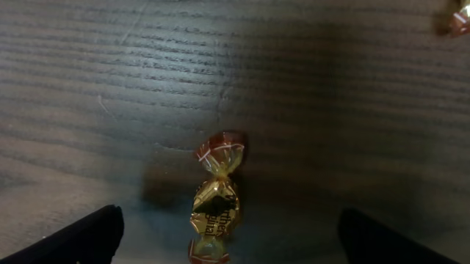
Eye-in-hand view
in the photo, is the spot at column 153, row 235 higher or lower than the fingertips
Lower

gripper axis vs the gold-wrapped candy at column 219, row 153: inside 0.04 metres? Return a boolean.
True

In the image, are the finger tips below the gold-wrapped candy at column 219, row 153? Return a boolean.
True

